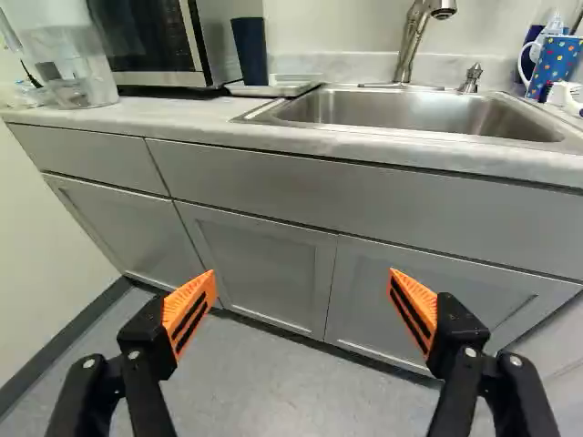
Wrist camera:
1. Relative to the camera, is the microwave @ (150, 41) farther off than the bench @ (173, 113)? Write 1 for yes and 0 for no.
1
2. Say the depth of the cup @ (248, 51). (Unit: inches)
22.2 in
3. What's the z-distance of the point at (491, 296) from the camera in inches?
17.8 in
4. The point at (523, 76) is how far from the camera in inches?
22.5 in
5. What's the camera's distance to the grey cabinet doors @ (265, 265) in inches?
26.7 in
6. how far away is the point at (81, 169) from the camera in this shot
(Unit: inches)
25.7 in
